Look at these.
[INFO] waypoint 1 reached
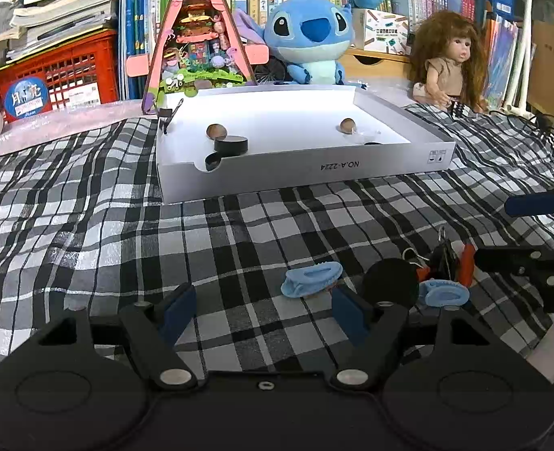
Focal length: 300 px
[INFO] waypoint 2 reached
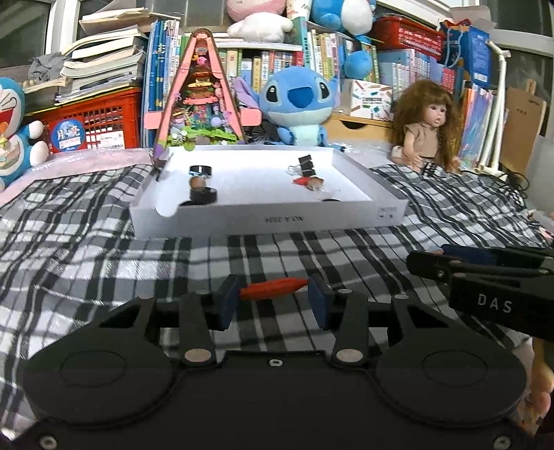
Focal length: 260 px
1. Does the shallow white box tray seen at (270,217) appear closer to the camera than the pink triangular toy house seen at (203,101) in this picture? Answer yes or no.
Yes
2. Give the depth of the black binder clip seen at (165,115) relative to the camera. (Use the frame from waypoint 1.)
About 297 mm
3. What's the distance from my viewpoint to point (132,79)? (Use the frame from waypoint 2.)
About 405 mm
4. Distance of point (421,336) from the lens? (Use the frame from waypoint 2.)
About 61 mm
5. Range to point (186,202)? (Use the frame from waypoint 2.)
About 282 mm
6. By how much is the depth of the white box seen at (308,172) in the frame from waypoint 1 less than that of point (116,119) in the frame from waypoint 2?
211 mm
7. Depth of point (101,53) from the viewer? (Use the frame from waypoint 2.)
About 357 mm
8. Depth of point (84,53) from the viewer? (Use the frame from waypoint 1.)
About 369 mm
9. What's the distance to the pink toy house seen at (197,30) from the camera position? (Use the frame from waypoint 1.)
About 367 mm
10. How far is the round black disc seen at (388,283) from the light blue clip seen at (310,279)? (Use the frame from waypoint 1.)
About 46 mm
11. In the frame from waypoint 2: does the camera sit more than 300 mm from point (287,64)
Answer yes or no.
Yes
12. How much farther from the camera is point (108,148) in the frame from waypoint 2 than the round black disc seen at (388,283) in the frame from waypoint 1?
311 mm
